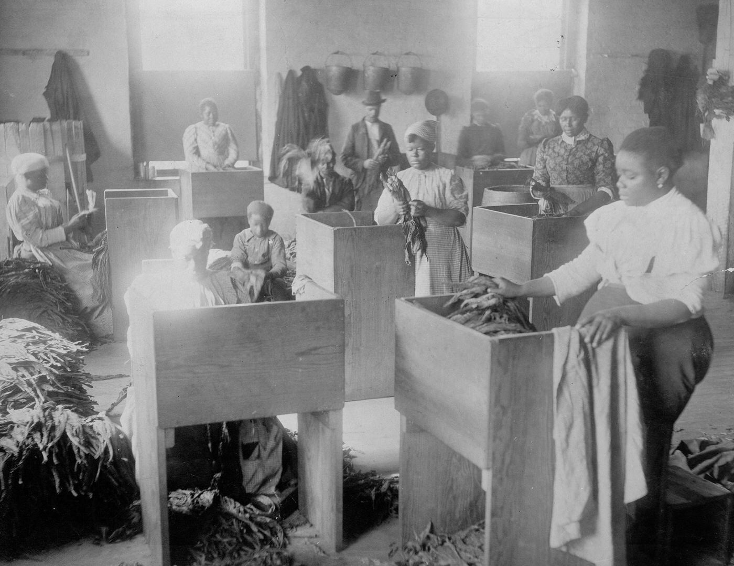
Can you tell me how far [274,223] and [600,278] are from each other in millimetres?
8024

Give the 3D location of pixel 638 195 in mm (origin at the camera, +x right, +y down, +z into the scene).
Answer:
(933, -301, 2967)

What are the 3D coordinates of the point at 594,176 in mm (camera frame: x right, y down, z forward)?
(1439, -672, 5457)

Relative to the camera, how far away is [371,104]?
10.5 meters

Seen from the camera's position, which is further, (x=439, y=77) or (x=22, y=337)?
(x=439, y=77)

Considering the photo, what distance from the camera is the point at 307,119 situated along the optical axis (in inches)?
428

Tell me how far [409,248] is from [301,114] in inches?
242

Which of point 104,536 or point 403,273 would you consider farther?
point 403,273

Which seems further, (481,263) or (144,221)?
(144,221)

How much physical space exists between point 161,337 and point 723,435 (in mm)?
3064

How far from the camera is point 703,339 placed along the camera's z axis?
3.00m

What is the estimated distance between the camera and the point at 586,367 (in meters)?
2.71

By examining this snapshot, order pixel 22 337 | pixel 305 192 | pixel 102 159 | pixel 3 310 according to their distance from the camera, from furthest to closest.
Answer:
pixel 102 159 > pixel 305 192 > pixel 3 310 > pixel 22 337

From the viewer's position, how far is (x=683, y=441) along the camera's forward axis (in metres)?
4.04

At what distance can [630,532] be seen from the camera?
3.26 metres

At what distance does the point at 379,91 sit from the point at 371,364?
679cm

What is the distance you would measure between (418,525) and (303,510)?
544 millimetres

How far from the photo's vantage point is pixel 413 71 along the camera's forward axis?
36.6ft

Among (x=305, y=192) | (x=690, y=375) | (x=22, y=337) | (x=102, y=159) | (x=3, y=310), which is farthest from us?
(x=102, y=159)

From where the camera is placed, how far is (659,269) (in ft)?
9.62

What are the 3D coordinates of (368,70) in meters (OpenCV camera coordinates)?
(0.02, -2.70, 11.00)

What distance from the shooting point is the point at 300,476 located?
367cm

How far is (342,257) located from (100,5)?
666 centimetres
